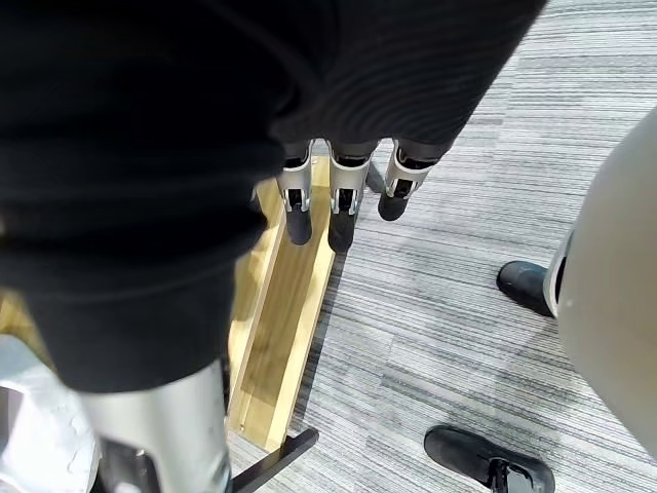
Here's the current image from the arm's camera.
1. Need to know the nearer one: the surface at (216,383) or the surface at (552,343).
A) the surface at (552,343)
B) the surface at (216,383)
B
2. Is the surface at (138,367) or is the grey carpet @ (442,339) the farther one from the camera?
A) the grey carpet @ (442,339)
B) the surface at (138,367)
A
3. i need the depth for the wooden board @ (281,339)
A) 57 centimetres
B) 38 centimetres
A
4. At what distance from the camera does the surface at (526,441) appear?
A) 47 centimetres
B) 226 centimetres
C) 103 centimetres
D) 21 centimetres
A
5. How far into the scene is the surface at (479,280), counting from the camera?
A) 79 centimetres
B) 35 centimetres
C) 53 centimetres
C
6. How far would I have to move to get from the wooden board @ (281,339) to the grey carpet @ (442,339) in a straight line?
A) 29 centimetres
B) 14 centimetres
A
